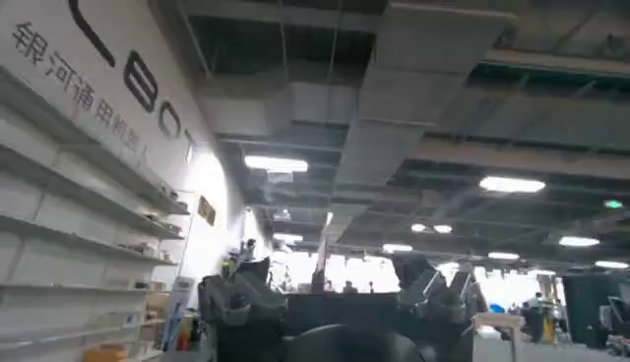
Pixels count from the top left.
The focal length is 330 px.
Straight-line distance, the spot at pixel column 441, row 102 to the spot at pixel column 489, row 108?
[A] 0.5 m [B] 0.8 m [C] 0.3 m [D] 1.3 m
Answer: [D]
Let me know the depth of the spot at pixel column 83, row 147.
[A] 1.3 m [B] 2.3 m [C] 6.8 m [D] 3.9 m
Answer: [B]
For this image, determine the depth of the spot at pixel column 404, row 48.
[A] 5.0 m [B] 3.2 m
Answer: [B]
Which is farther away in this picture, the spot at pixel column 489, row 108 or the spot at pixel column 441, row 102?
[A] the spot at pixel column 489, row 108 [B] the spot at pixel column 441, row 102
Answer: [A]
